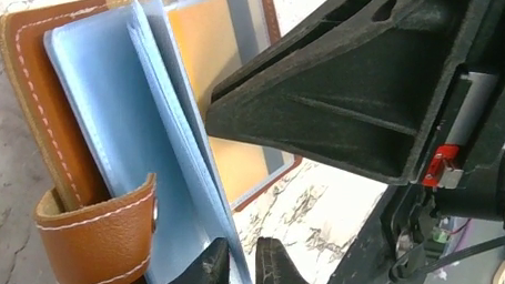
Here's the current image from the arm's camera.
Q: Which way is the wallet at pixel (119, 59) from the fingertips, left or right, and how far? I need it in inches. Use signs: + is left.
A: +1.3
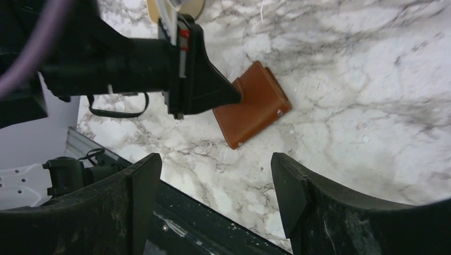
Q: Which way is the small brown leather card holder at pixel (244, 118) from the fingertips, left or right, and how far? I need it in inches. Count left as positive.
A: -1.3
